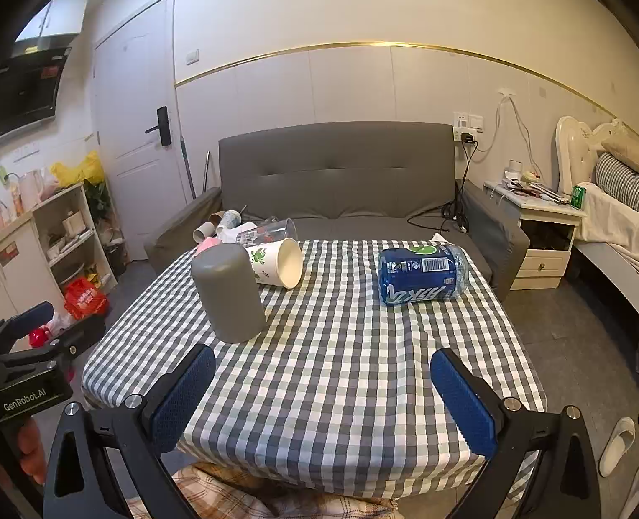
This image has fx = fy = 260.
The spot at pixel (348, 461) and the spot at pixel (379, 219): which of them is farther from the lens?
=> the spot at pixel (379, 219)
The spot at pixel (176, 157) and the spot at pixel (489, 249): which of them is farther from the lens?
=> the spot at pixel (176, 157)
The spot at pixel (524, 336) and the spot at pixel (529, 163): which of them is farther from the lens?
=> the spot at pixel (529, 163)
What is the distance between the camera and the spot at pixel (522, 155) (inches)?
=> 39.7 inches
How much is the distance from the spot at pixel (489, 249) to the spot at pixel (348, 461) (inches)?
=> 34.4 inches
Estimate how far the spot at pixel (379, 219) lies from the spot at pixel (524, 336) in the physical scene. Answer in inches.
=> 32.8 inches
